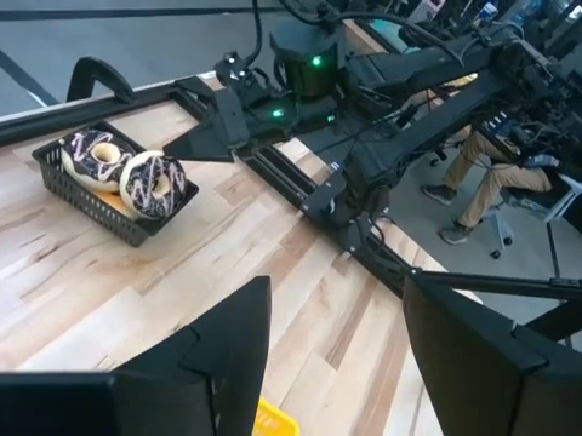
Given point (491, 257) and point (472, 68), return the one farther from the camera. point (491, 257)
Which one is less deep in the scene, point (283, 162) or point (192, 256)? point (192, 256)
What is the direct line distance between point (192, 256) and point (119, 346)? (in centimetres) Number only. 15.0
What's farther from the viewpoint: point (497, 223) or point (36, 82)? point (497, 223)
